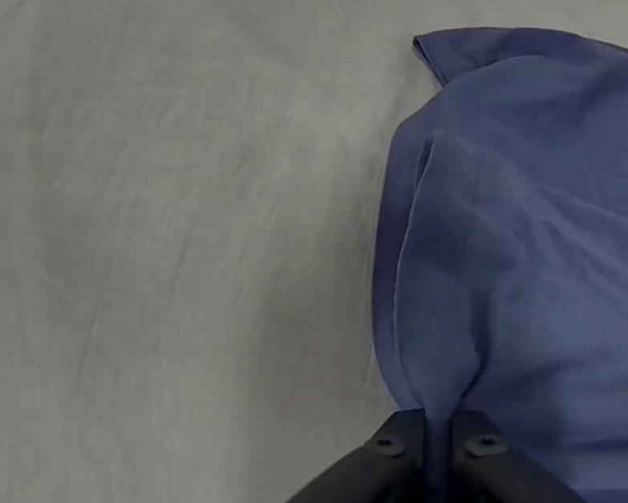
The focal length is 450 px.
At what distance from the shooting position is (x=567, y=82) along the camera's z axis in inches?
8.24

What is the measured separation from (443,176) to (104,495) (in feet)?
0.661

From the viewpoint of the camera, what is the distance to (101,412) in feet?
0.597

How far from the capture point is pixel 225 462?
17.1 centimetres

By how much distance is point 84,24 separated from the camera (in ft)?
0.995

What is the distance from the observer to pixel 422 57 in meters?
0.255

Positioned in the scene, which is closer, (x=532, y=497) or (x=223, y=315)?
(x=532, y=497)

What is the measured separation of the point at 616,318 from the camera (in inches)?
6.14

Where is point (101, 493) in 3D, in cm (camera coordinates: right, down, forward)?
(-9.6, 10.1, 16.7)

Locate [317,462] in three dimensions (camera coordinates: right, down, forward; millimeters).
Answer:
(-2, 82, 168)

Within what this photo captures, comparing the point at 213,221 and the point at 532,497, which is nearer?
the point at 532,497

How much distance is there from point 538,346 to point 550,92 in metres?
0.143

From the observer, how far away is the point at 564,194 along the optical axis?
0.596 feet

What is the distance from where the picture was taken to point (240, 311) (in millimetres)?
197

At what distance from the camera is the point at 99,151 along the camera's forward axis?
24.4 cm

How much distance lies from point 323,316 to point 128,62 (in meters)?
0.216

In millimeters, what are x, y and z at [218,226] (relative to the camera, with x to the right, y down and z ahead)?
(-46, -11, 217)

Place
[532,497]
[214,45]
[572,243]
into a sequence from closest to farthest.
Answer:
1. [532,497]
2. [572,243]
3. [214,45]

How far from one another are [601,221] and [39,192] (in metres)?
0.295

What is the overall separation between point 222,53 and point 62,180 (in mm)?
124

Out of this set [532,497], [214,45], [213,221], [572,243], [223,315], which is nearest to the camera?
[532,497]

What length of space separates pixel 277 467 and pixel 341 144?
0.157m

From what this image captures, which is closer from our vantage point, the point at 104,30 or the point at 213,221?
the point at 213,221
